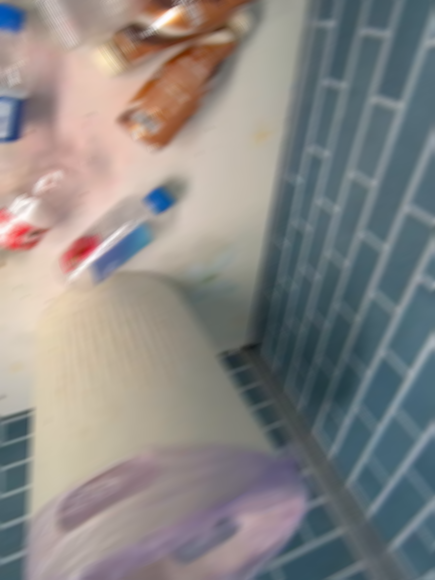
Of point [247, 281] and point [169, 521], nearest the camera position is point [169, 521].
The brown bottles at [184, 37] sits 29.7 cm from the camera.
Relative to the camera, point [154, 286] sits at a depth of 52.4 cm.
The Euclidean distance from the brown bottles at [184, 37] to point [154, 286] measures 32.9 cm.
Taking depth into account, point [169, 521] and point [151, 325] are 19.4 cm apart.
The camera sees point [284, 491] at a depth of 36.9 cm.
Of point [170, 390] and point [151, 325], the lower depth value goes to point [170, 390].
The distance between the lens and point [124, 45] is 29.4 cm.
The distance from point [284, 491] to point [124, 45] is 42.6 cm.
